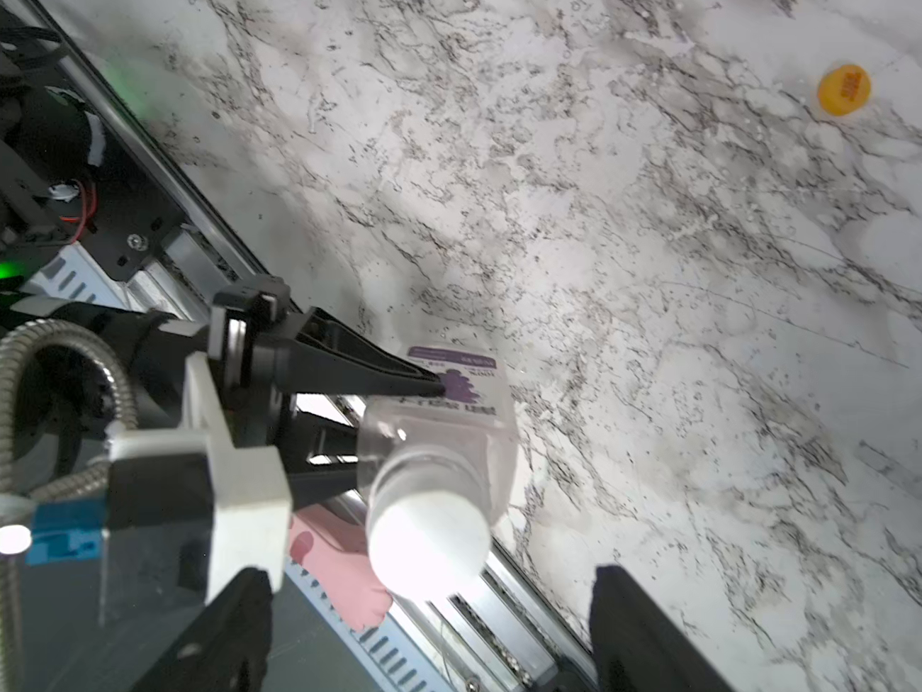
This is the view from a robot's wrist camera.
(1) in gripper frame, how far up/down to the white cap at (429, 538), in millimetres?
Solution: 31 down
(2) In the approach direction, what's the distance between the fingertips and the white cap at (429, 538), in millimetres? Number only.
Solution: 41
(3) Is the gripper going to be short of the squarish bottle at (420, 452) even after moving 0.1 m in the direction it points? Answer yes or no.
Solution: No
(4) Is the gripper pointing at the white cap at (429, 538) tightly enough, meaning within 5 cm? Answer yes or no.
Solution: Yes
